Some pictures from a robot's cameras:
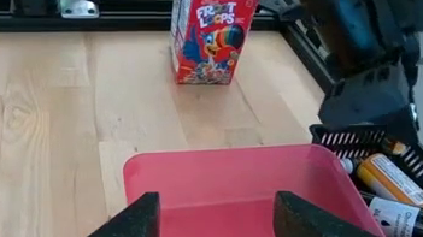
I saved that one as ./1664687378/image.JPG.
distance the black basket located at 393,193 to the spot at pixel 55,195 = 0.31 meters
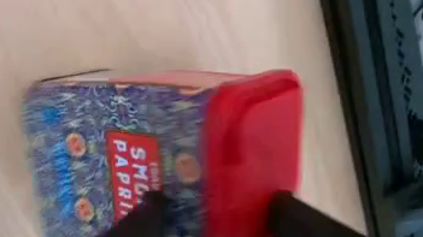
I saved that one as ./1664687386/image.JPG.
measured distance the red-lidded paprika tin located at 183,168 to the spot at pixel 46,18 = 0.08 meters
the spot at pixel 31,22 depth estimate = 0.13 meters
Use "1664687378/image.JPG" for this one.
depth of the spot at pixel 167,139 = 0.42 meters
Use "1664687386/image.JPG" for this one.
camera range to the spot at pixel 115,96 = 0.10 meters
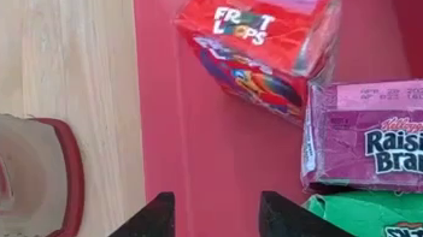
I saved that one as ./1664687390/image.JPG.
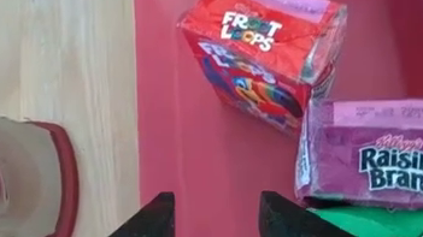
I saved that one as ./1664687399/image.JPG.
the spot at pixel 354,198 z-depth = 0.16 meters
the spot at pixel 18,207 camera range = 0.26 meters
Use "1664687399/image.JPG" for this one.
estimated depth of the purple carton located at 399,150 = 0.16 meters
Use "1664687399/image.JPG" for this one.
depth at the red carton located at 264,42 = 0.20 meters
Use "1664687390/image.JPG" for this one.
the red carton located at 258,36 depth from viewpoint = 0.19 meters
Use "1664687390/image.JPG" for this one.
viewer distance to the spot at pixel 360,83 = 0.17 meters
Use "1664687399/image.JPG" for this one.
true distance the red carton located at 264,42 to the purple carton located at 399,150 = 0.08 meters
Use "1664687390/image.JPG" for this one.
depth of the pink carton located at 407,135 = 0.16 meters
